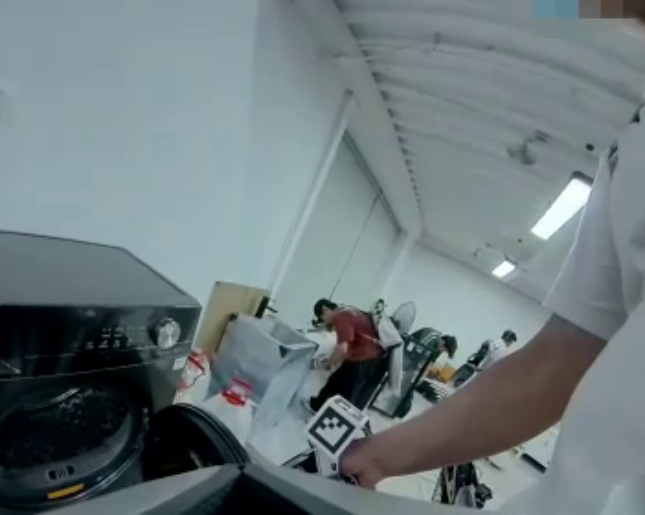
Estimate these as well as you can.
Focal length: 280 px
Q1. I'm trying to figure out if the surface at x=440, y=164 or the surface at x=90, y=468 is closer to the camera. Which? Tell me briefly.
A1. Going with the surface at x=90, y=468.

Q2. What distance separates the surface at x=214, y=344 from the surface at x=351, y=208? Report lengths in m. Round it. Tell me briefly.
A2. 2.2 meters or so.

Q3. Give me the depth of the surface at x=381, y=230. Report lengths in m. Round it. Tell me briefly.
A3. 4.6 meters.

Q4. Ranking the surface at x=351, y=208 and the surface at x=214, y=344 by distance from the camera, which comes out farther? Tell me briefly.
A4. the surface at x=351, y=208

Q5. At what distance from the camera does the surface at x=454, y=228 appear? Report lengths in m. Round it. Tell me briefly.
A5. Approximately 4.9 meters.

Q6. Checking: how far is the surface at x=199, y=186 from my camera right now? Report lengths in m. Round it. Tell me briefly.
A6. Maybe 1.3 meters.

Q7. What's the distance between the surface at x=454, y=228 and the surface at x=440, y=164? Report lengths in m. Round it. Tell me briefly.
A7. Approximately 2.0 meters.

